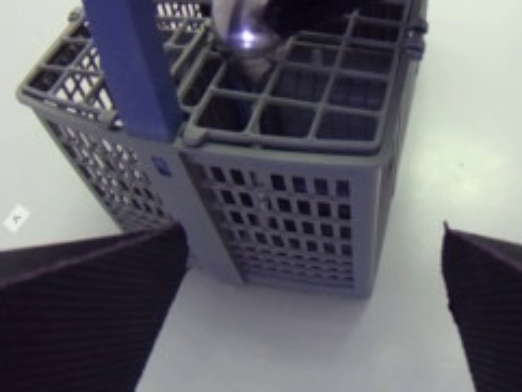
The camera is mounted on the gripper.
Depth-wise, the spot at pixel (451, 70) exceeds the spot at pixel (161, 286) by 8.1 in.
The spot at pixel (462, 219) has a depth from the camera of 9.8 in.
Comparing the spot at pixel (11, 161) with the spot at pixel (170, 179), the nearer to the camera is the spot at pixel (170, 179).
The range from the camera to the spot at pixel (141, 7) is 4.8 in.
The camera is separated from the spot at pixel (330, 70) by 6.2 in.
